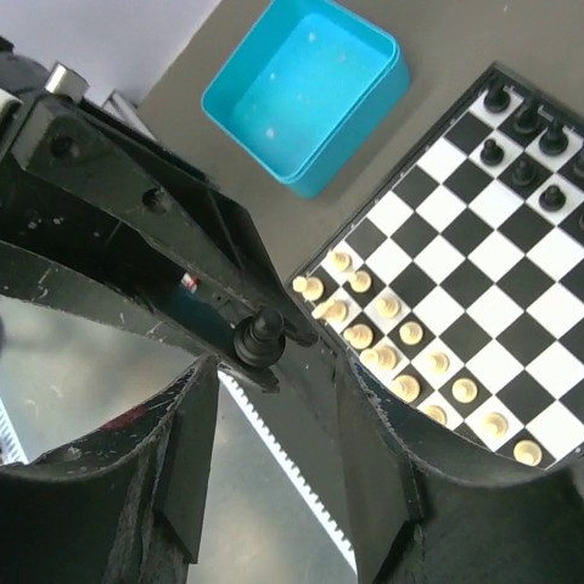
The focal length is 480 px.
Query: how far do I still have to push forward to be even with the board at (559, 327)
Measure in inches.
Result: Roughly 6.3 inches
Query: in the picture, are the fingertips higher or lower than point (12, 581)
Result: Higher
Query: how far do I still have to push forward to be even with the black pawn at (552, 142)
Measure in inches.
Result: Roughly 11.6 inches
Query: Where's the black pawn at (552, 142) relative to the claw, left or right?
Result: Right
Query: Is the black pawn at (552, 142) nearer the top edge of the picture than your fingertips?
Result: Yes
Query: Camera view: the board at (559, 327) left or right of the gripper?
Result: Right
